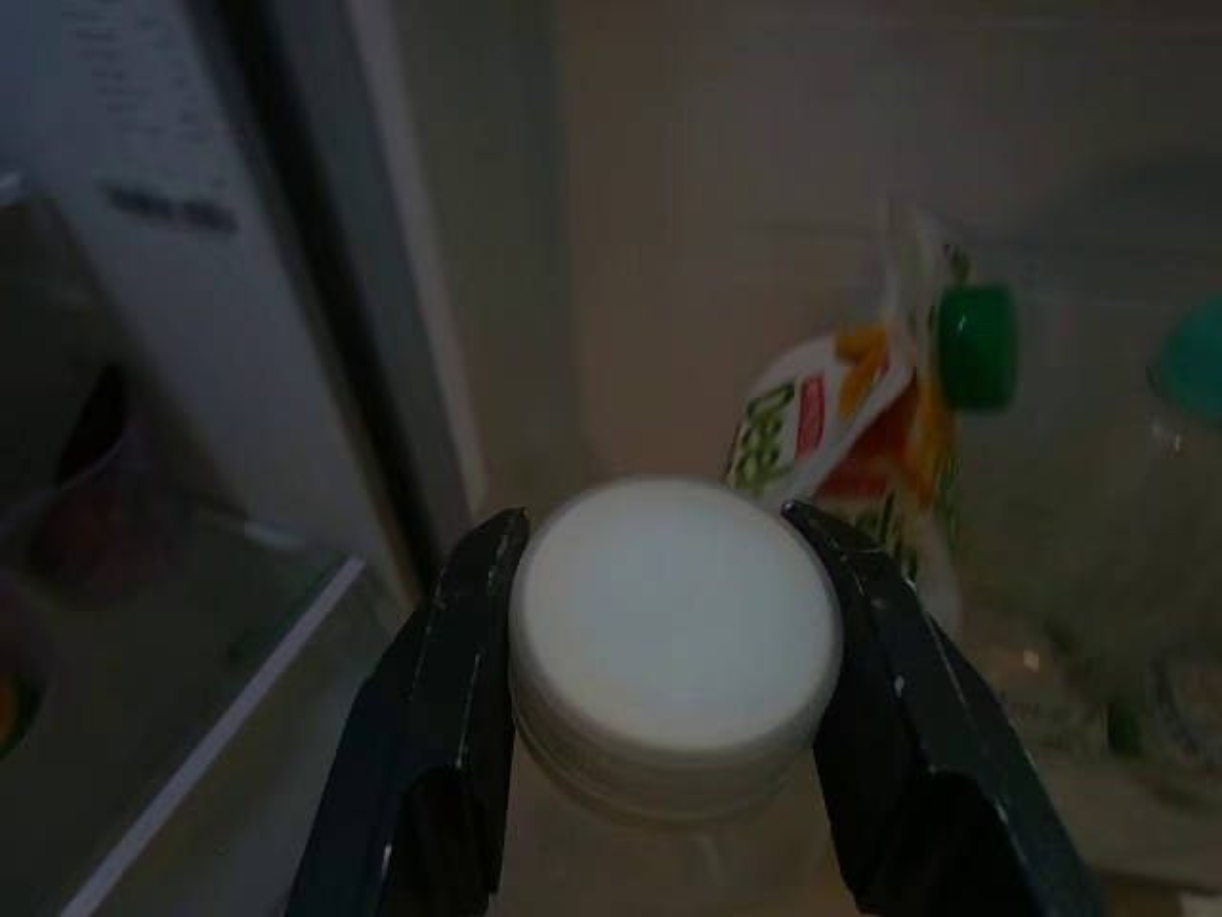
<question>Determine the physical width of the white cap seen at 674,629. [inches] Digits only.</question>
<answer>1.3</answer>
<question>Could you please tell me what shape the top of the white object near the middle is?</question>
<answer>Its top is round.</answer>
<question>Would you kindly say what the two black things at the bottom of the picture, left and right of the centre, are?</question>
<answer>They are the fingers of a gripper.</answer>
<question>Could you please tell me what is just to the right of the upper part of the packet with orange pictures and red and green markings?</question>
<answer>A green cap is just to the right of the packet's upper part.</answer>
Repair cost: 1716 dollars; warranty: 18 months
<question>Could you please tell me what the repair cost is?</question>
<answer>The repair cost is 1716 dollars.</answer>
